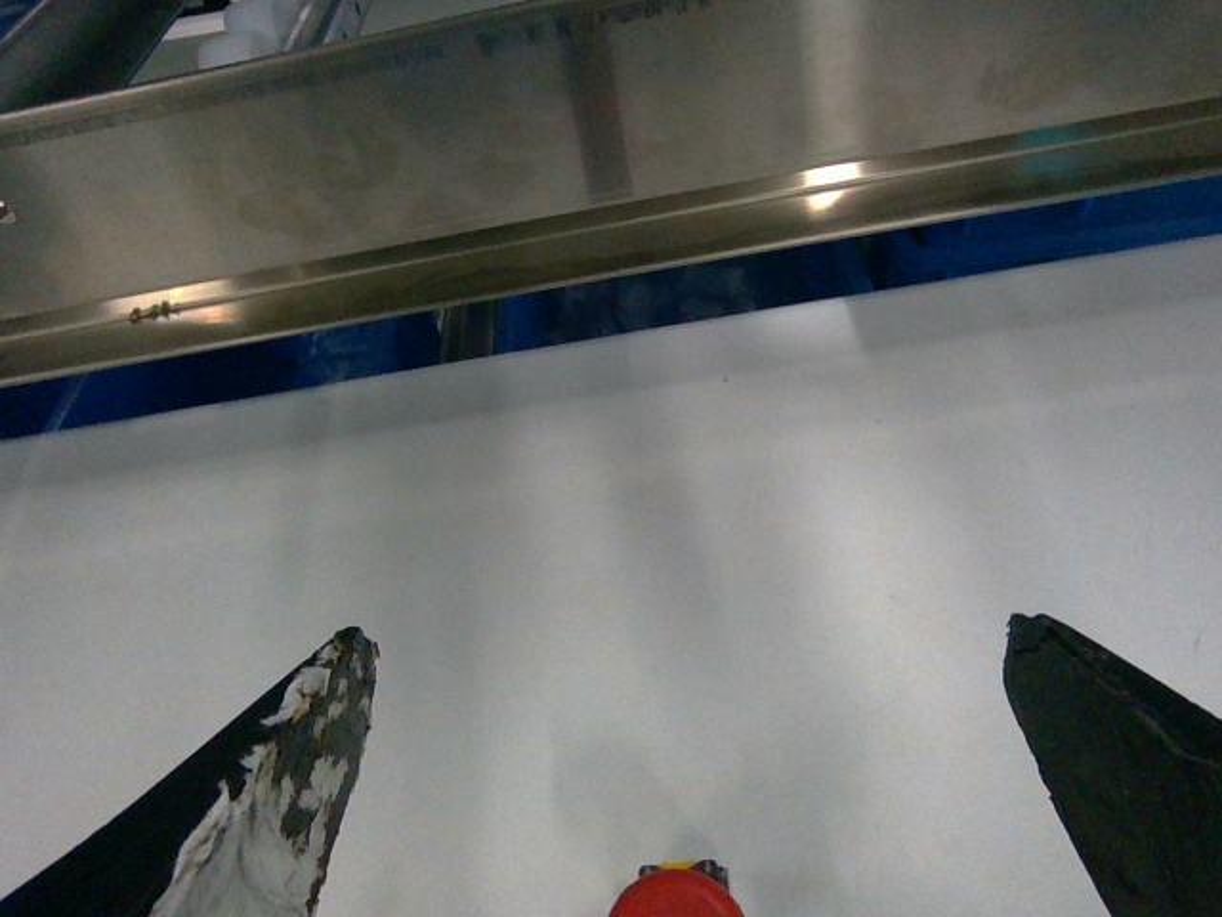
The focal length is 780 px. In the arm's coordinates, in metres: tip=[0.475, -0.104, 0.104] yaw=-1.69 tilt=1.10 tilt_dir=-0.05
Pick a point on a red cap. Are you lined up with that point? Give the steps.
Red cap: at (684, 889)
Spot straight below the gripper: (742, 829)
Error right in the image ≈ -0.014 m
Error up in the image ≈ -0.022 m
Image right, in the arm's axes = (cos(yaw), sin(yaw)) = (cos(-1.69), sin(-1.69)) = (-0.119, -0.993)
Image up, in the arm's axes = (-sin(yaw), cos(yaw)) = (0.993, -0.119)
Move = error right · image right + error up · image up = -0.014 · (-0.119, -0.993) + (-0.022) · (0.993, -0.119) = (-0.020, 0.017) m
New position = tip + move = (0.475, -0.104) + (-0.020, 0.017) = (0.455, -0.087) m
Distance to move = √((-0.020)² + 0.017²) = 0.026 m
Lined up (within 0.02 m)? 0.026 ≥ 0.02, so no
